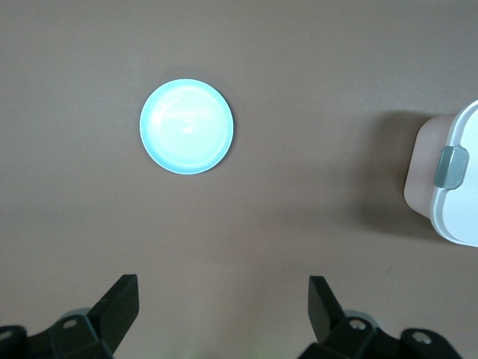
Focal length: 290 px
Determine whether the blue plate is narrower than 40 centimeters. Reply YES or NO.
YES
